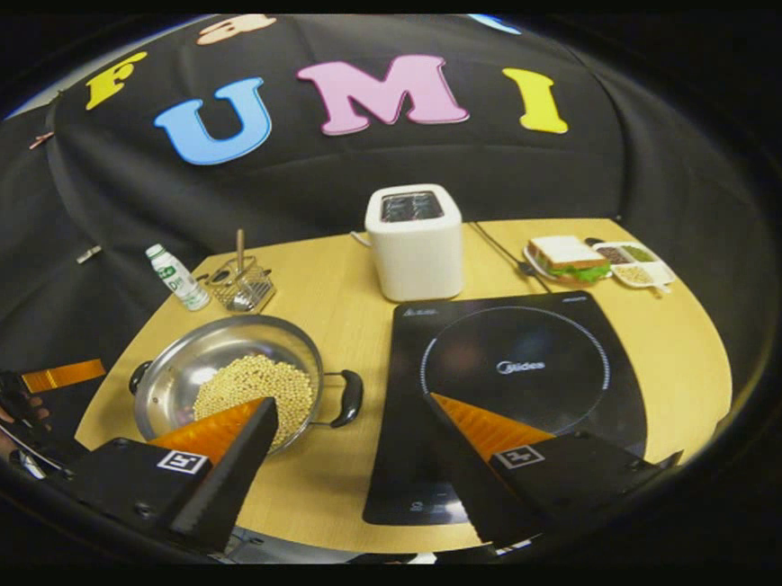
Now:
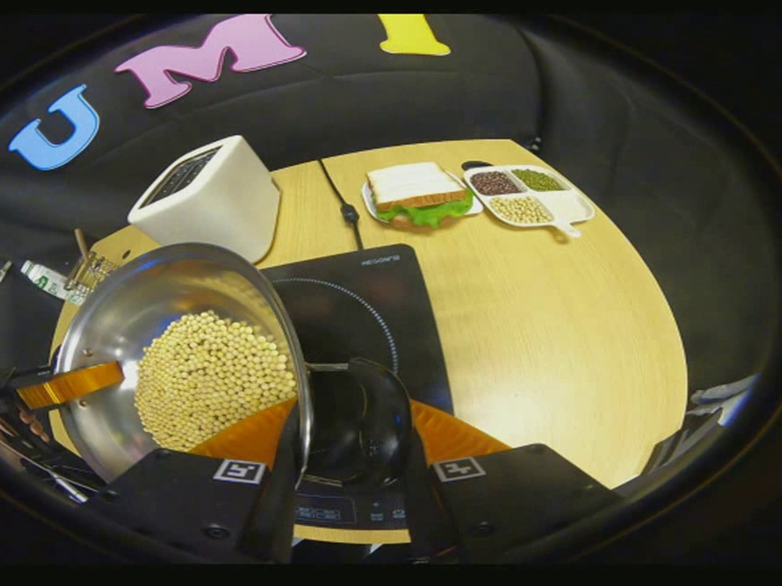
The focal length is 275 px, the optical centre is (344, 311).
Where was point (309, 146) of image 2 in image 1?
hidden
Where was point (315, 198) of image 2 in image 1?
[483, 254]
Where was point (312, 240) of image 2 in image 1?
[495, 285]
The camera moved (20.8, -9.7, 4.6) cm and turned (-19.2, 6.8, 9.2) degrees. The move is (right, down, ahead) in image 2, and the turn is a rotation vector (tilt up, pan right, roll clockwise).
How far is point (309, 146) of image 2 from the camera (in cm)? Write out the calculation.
In image 1: hidden, so can't triangulate
Depth ≈ 51.5 cm
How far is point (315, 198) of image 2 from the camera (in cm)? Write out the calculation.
In image 1: (483, 254)
Lens distortion: too large to triangulate
Depth ≈ 34.8 cm
